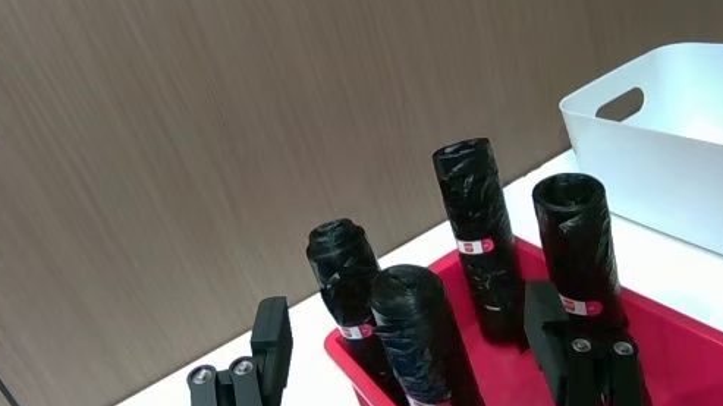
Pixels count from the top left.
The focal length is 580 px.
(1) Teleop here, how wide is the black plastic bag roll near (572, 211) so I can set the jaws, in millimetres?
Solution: Approximately 38 millimetres.
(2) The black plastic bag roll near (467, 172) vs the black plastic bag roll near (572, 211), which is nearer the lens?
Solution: The black plastic bag roll near (572, 211) is closer.
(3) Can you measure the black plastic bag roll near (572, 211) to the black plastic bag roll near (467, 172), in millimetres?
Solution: Roughly 110 millimetres.
